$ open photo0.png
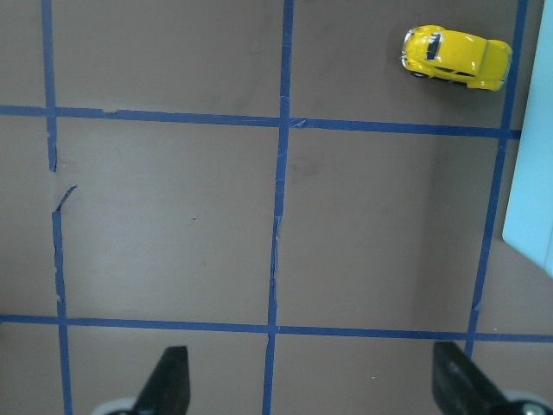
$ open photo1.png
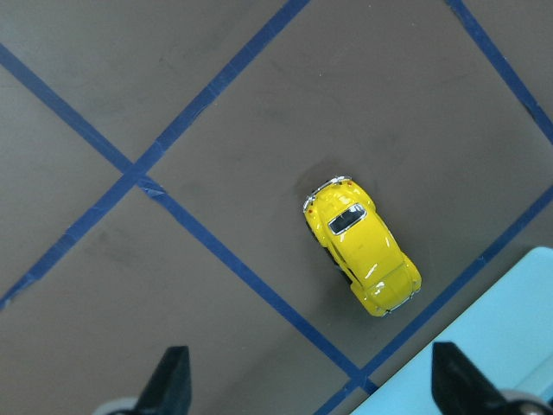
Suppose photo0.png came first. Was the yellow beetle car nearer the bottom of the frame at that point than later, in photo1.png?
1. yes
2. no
2.

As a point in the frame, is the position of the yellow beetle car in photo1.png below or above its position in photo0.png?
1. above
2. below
2.

